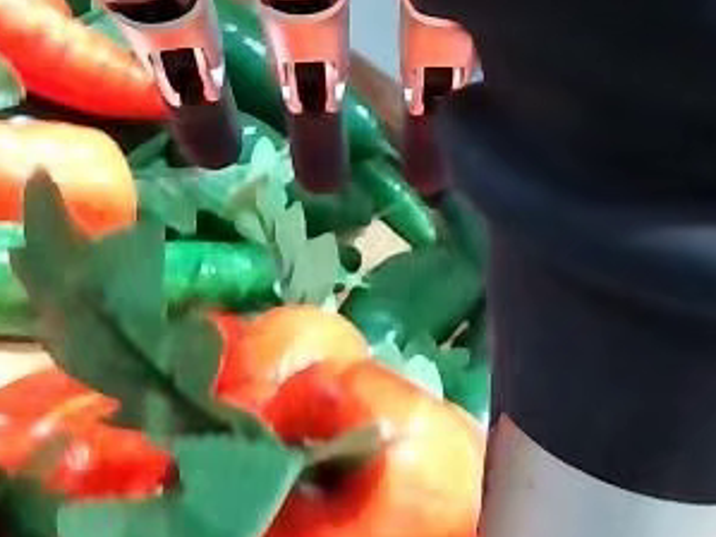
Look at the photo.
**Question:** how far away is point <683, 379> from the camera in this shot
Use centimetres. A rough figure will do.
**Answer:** Roughly 5 centimetres.

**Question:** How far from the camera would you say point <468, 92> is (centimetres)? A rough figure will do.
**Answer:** It's about 7 centimetres away.

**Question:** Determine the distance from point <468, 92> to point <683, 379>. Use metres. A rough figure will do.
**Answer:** 0.03 metres

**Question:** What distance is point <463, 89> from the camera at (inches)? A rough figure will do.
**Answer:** It's about 3 inches away.

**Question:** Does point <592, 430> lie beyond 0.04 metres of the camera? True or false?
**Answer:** true

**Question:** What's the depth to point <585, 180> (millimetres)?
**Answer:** That's 54 millimetres.

